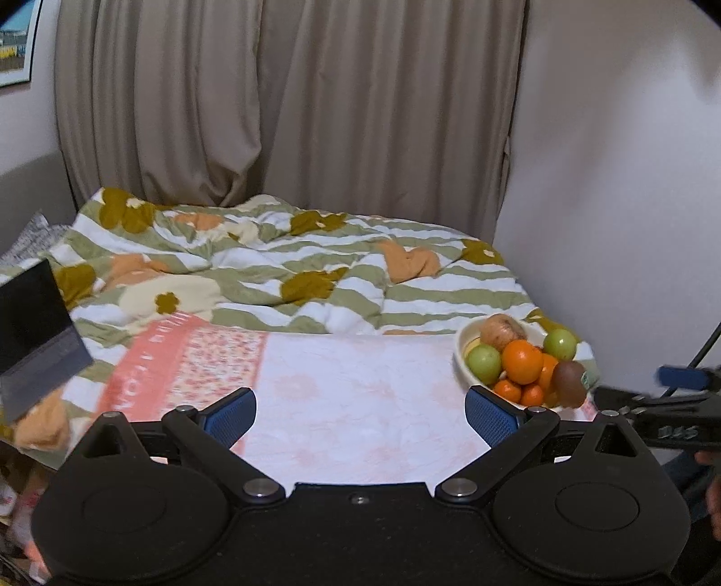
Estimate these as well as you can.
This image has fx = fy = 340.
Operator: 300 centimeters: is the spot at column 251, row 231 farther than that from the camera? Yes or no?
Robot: no
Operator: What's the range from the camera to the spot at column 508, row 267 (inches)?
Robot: 54.0 inches
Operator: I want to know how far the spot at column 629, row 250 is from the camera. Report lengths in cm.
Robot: 70.5 centimeters
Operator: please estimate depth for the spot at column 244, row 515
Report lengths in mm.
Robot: 53 millimeters
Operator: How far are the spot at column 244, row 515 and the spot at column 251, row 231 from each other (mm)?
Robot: 1172 millimeters
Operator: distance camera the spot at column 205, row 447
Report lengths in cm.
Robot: 7.5 centimeters
